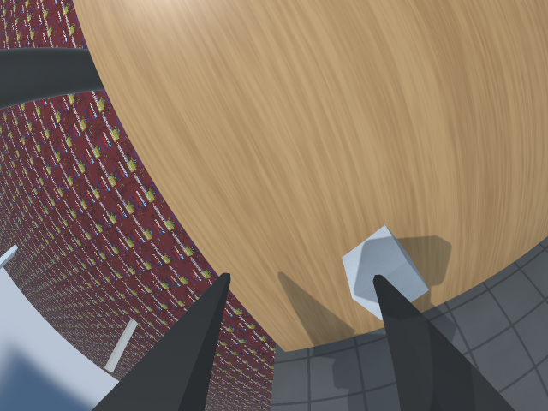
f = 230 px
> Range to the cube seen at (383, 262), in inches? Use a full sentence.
The distance from the camera to the cube seen at (383, 262) is 5 inches.
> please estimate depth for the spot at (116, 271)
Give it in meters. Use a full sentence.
From where the picture was taken, the spot at (116, 271) is about 1.12 meters away.
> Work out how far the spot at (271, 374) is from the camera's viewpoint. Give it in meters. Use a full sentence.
The spot at (271, 374) is at a depth of 1.56 meters.
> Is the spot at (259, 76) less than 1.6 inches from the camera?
No
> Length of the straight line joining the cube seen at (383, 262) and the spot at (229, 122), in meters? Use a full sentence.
The estimated distance from the spot at (229, 122) to the cube seen at (383, 262) is 0.11 meters.
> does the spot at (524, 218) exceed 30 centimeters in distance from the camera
No
